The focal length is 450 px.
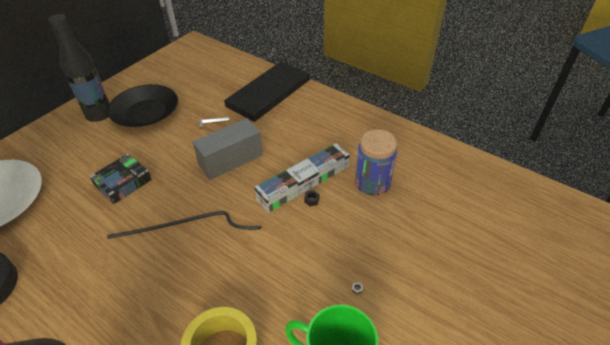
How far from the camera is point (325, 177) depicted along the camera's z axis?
865 mm

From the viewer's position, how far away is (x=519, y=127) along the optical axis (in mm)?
1918

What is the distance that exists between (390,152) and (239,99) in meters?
0.408

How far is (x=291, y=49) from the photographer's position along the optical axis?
7.769 feet

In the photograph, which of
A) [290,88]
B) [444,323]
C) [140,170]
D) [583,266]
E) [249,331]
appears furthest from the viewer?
[290,88]

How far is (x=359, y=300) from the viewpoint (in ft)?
2.289

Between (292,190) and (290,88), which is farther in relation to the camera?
(290,88)

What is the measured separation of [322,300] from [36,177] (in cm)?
59.5

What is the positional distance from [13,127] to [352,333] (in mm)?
990

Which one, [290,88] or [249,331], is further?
[290,88]

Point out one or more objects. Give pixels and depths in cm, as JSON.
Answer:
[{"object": "hex key", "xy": [211, 120], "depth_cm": 99.1}, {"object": "jar", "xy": [375, 162], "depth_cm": 77.5}, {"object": "box", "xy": [301, 177], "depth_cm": 82.8}, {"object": "bottle", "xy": [80, 72], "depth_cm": 91.1}]

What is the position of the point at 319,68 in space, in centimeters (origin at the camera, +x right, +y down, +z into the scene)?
(7.3, -51.7, 224.1)

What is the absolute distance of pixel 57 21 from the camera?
845mm

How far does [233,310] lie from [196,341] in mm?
65

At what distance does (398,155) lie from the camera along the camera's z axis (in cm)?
91.7

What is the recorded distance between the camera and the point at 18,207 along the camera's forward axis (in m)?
0.823

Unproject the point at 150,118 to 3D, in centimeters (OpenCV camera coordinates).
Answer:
(-34.3, -12.1, 100.1)

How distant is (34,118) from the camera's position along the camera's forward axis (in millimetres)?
1150
